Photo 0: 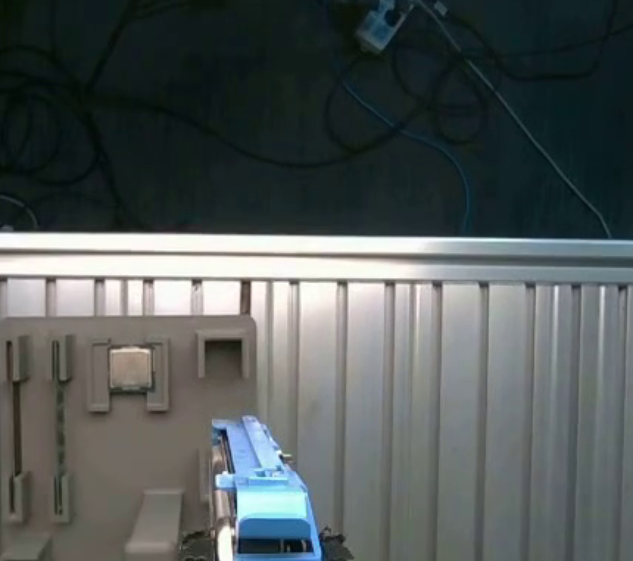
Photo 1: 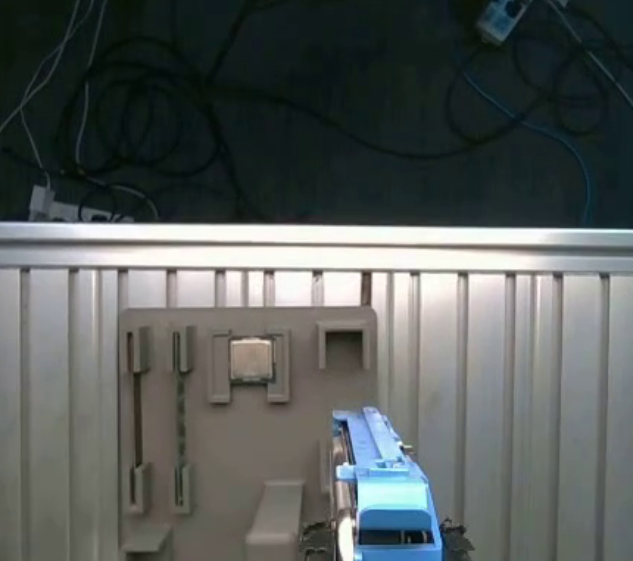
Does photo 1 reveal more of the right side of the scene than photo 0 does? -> no
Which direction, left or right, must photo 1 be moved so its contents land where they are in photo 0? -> left
